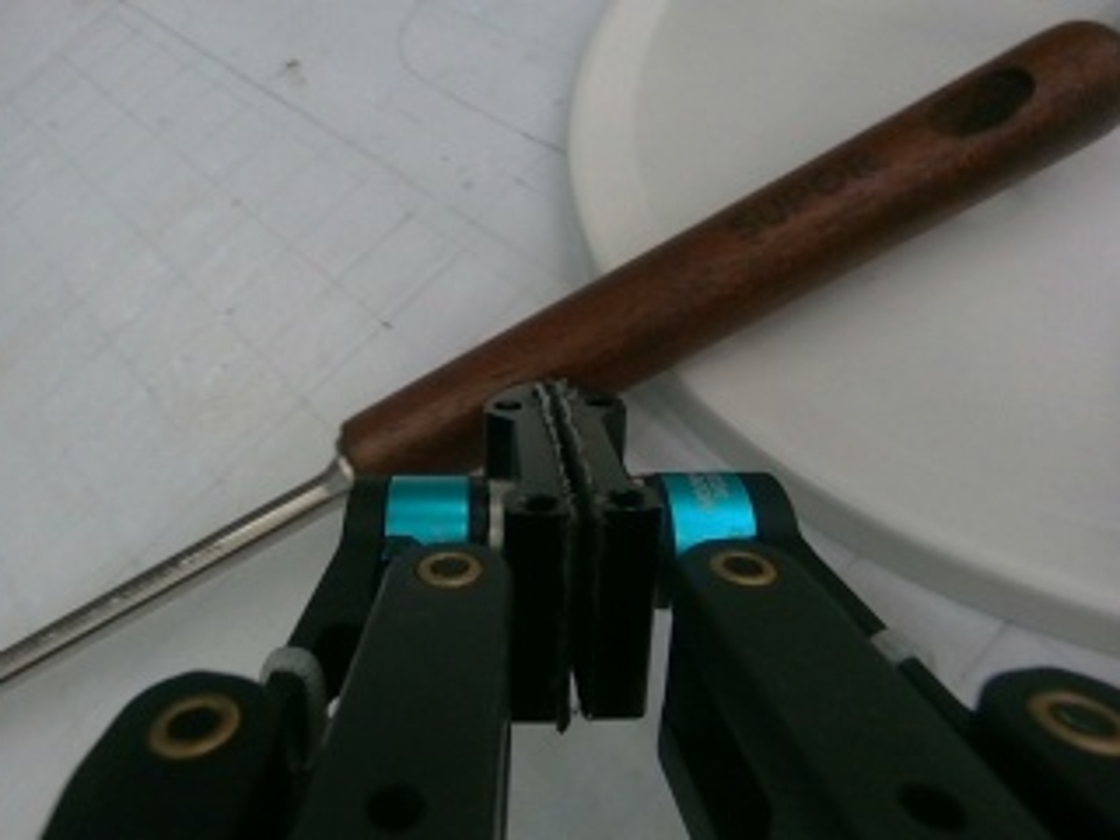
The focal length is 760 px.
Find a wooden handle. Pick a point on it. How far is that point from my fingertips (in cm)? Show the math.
Where the fingertips would meet: at (530, 462), depth: about 11.2 cm
Wooden handle: at (1044, 99), depth: about 10.3 cm
Forward = object depth - fingertip depth = 10.3 - 11.2 = -0.9 cm
Right of the fingertips: about 7.0 cm
Down from the fingertips: about -5.0 cm
Distance = sqrt(forward^2 + right^2 + down^2) = sqrt((-0.9)^2 + 7.0^2 + (-5.0)^2) = 8.6 cm
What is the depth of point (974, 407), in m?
0.107
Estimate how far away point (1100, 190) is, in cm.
11.7
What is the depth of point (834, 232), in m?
0.108
